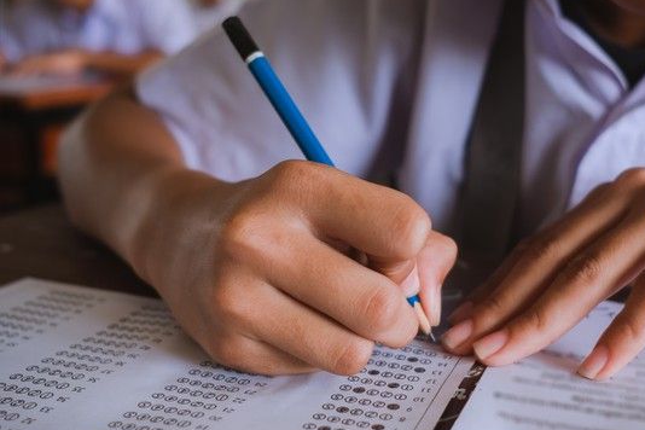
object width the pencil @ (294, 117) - 0.8 centimeters
